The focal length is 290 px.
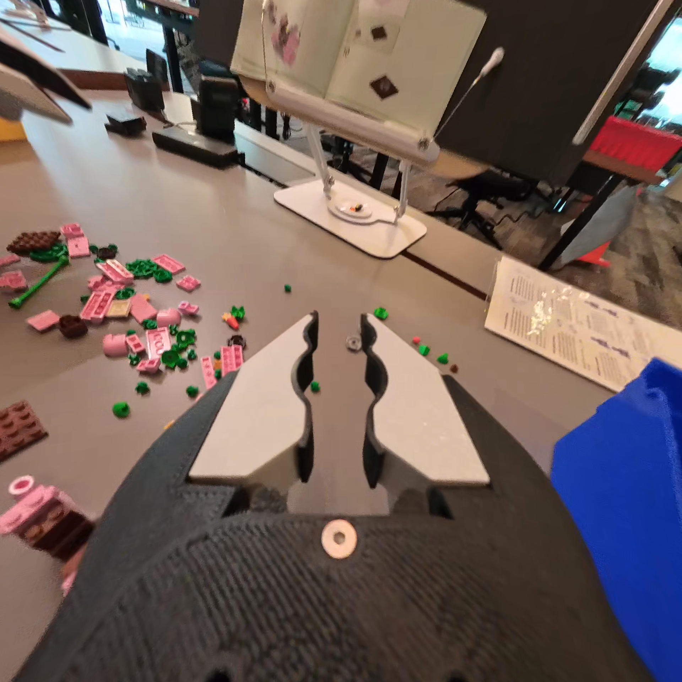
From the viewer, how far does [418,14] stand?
27.2 cm

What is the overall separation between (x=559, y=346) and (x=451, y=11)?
1.185ft

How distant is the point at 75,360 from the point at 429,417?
0.859 ft

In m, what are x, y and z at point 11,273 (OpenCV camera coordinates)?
(-0.281, -0.058, 0.243)

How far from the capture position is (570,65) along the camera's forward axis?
0.823 ft

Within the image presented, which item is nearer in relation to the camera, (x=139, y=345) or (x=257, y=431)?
(x=257, y=431)

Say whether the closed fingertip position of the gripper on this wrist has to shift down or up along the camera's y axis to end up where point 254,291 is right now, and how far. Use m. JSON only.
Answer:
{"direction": "up", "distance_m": 0.038}

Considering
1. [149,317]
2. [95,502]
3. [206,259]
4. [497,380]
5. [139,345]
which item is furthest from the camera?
[206,259]

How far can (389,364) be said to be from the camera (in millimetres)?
98

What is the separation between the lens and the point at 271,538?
0.05 meters

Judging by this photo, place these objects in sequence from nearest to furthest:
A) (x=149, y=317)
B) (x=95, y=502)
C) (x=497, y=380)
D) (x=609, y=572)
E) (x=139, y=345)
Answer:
(x=609, y=572), (x=95, y=502), (x=139, y=345), (x=149, y=317), (x=497, y=380)

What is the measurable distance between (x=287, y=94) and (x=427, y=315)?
296mm

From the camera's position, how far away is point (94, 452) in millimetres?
178

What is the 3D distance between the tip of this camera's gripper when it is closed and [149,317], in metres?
0.19

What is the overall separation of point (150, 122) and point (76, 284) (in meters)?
0.51

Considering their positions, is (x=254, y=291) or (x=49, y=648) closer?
(x=49, y=648)

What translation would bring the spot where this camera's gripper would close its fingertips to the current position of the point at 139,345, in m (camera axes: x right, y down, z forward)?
(-0.160, 0.018, 0.074)

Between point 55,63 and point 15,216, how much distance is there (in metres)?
0.60

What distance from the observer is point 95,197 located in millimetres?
359

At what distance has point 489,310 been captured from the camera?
36.5cm

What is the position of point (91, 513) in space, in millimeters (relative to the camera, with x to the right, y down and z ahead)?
(-138, 95, 158)

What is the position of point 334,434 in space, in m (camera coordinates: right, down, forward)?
(-0.005, 0.071, 0.217)

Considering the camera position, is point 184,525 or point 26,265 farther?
point 26,265

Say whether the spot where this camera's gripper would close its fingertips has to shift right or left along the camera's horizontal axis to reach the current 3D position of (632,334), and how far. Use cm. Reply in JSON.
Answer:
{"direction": "right", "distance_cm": 40.9}

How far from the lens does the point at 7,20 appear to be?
2.523ft

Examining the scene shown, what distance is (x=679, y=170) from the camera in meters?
4.44

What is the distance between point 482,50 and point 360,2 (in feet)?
0.43
